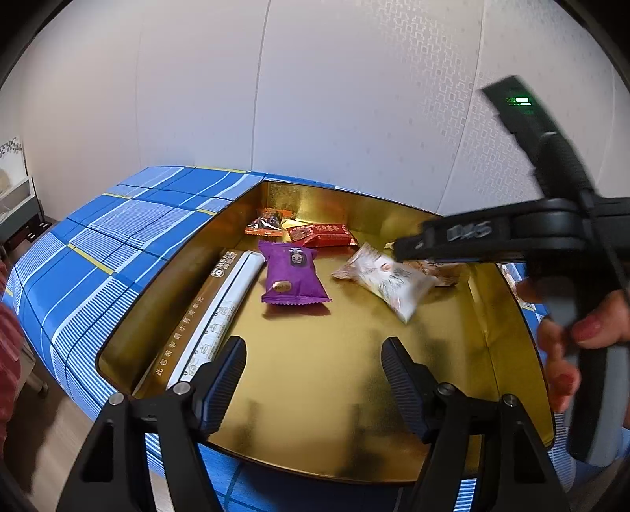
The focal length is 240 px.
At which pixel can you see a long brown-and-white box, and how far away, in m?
[212,314], 0.169 m

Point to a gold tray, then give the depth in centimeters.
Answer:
(315, 432), 12.4 centimeters

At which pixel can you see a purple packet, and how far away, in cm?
[293,275], 19.3 cm

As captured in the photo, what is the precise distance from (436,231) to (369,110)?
372 millimetres

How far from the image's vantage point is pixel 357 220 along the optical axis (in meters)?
0.289

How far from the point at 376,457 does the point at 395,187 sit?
42.8 centimetres

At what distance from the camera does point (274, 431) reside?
12.2 centimetres

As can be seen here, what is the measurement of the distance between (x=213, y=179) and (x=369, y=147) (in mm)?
295

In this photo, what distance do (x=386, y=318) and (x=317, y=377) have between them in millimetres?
83

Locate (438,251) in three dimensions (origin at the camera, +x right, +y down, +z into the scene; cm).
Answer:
(5.2, -1.0, 9.2)

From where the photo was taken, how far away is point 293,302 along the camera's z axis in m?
0.193

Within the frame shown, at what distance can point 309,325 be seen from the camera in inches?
7.42

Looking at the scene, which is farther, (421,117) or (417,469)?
(421,117)

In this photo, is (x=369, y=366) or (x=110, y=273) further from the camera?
(x=110, y=273)

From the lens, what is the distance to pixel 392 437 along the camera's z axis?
12.3cm

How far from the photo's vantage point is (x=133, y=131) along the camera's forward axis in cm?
45.2

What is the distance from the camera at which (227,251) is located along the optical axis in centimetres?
22.9

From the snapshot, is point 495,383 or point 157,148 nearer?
point 495,383

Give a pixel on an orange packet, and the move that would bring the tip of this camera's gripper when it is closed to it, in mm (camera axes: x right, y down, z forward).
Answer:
(267, 222), offset (-49, -92, 128)

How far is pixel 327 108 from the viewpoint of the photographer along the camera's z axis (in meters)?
0.358

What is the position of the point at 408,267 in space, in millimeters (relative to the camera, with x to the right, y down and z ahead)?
(88, -7, 211)

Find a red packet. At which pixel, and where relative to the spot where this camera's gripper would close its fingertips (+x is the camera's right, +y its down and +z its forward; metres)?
(321,234), offset (0.009, -0.078, 0.129)
